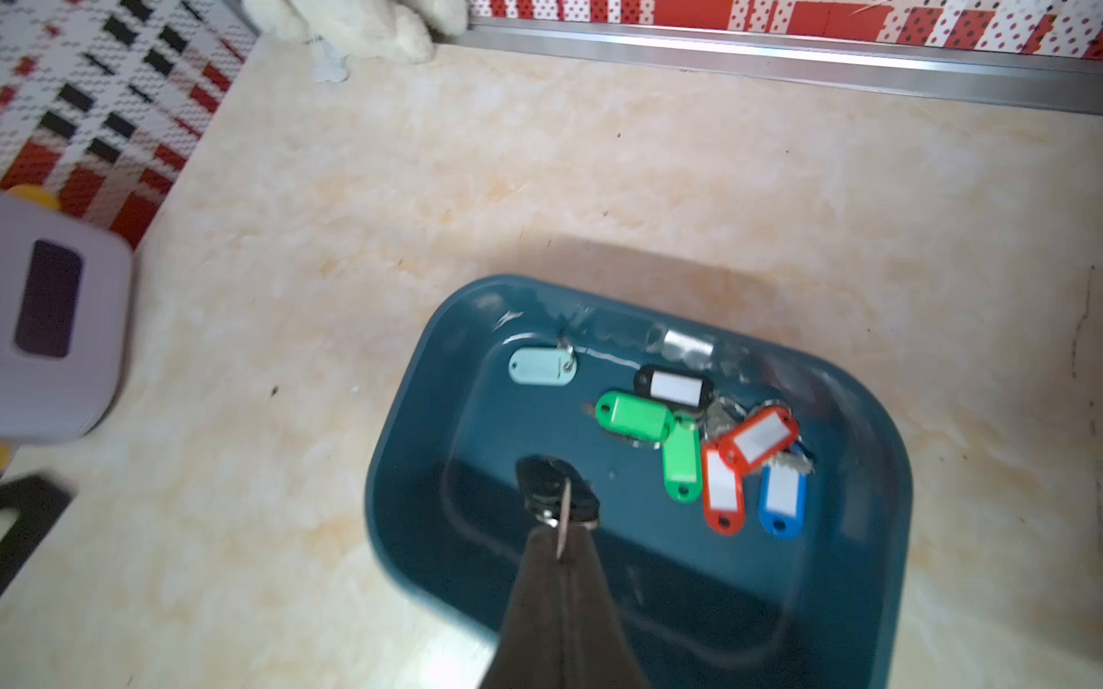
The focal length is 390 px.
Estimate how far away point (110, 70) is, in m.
0.403
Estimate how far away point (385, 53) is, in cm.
37.3
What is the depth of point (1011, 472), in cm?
20.6
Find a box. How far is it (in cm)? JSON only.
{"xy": [405, 429], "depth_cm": 23.1}
